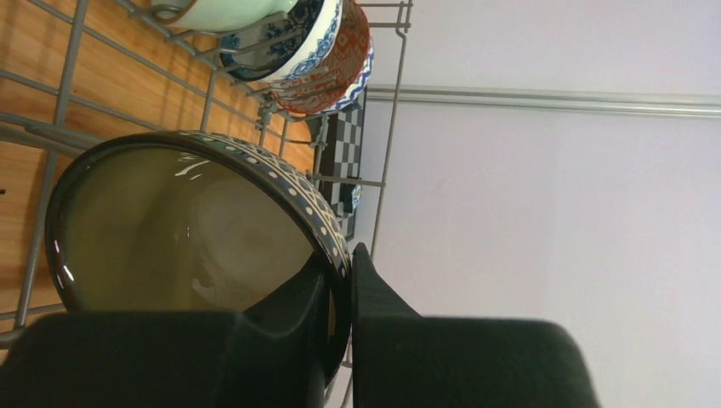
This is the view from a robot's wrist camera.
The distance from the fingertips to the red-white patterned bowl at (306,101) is 287 mm.
